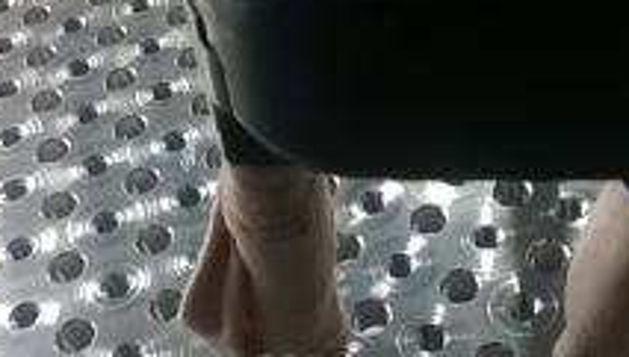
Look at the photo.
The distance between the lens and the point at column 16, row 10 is 28 cm.
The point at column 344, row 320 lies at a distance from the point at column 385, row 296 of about 1 cm.
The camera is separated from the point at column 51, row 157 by 24 cm.
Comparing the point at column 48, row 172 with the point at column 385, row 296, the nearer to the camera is the point at column 385, row 296.
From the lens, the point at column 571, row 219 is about 19 cm away.
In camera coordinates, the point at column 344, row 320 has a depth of 18 cm.
